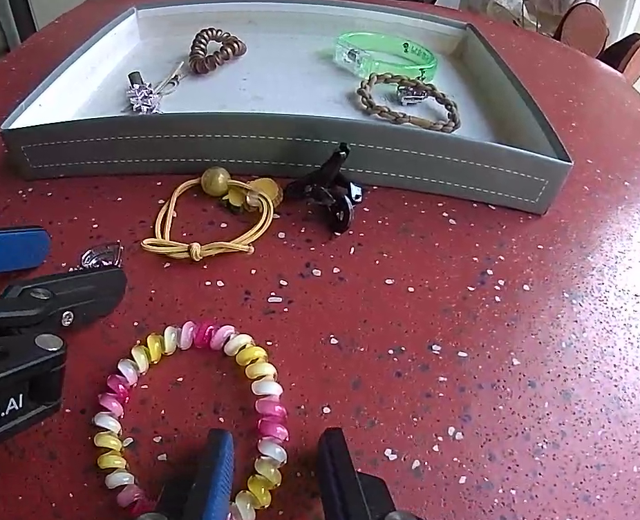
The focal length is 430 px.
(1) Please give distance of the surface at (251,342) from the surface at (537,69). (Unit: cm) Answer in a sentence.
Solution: The actual distance between the surface at (251,342) and the surface at (537,69) is close to 40.6 cm.
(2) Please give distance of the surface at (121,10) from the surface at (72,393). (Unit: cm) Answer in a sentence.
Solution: The actual distance between the surface at (121,10) and the surface at (72,393) is close to 47.7 cm.
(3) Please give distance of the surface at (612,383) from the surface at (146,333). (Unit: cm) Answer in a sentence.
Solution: The actual distance between the surface at (612,383) and the surface at (146,333) is close to 19.2 cm.
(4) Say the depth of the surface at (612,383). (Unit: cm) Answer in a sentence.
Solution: The estimated depth of the surface at (612,383) from the camera is 14.6 cm.
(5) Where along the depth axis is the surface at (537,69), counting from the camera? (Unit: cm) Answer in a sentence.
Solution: The distance from the camera to the surface at (537,69) is 36.4 cm.
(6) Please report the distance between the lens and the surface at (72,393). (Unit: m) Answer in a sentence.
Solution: The z-distance from the camera to the surface at (72,393) is 0.124 m.
